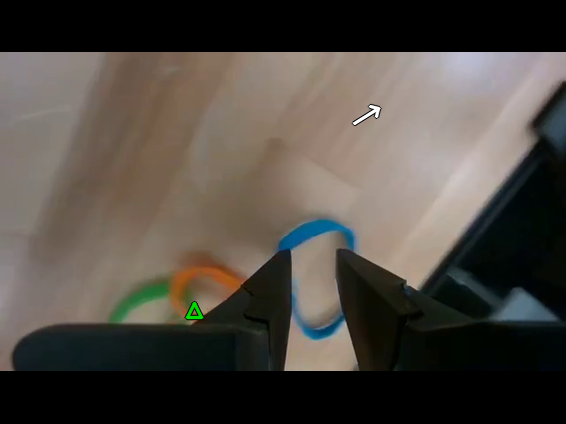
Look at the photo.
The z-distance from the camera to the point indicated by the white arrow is 10 cm.
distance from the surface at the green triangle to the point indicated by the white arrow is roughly 10 cm
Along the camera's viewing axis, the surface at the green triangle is 11 cm out.
